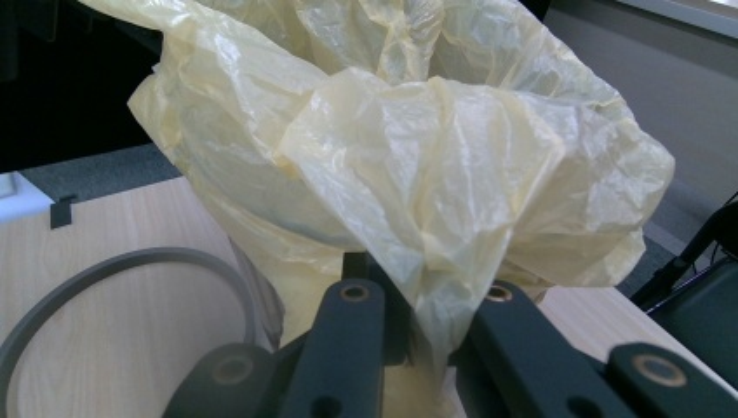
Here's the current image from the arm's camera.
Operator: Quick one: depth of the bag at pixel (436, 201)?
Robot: About 0.082m
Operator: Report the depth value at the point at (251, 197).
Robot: About 0.111m
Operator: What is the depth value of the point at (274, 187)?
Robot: About 0.103m
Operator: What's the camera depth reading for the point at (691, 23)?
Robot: About 1.119m
